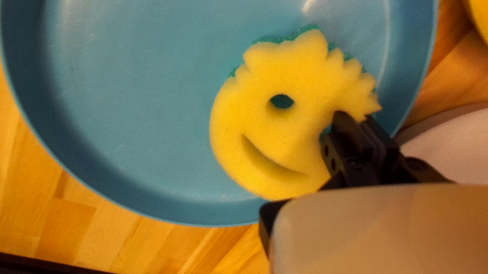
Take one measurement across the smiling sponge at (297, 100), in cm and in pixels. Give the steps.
Physical size: about 9.6 cm
Edge pixels: (237, 182), (336, 48)
Apparent size = sqrt((336 - 237)^2 + (182 - 48)^2) = 167 px
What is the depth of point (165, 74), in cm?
17.8
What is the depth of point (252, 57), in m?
0.135
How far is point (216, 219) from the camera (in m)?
0.234
